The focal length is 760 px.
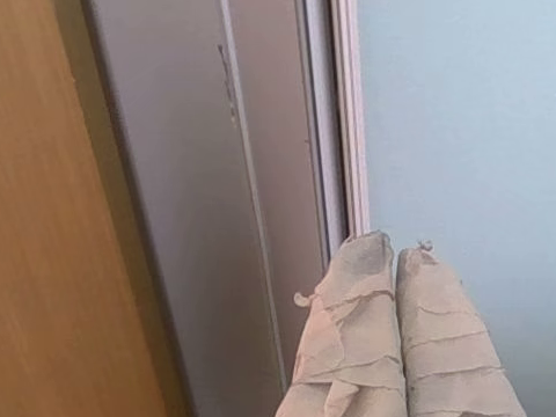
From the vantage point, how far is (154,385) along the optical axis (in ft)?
1.631

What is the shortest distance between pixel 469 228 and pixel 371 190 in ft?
0.284

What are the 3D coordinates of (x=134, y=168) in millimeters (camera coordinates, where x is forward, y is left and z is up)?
(545, 100, 27)

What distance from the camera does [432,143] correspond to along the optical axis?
571 mm

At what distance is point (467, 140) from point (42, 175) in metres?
0.308

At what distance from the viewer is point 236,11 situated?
0.498m

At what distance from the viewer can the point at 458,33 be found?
0.532 m

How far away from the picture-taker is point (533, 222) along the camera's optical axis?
59.4 cm

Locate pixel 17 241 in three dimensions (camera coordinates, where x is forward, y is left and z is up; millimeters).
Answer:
(444, 150, -20)

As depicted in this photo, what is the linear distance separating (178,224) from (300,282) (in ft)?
0.349

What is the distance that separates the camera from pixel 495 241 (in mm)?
604

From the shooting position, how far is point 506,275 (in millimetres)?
619

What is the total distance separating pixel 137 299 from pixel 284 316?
168 millimetres

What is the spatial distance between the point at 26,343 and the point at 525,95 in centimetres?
38.3

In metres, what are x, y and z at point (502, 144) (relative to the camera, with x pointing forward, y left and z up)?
(0.567, -0.168, 0.047)

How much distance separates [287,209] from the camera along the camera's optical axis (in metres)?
0.569

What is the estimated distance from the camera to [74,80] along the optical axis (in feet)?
1.328

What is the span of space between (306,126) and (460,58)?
11.9 cm
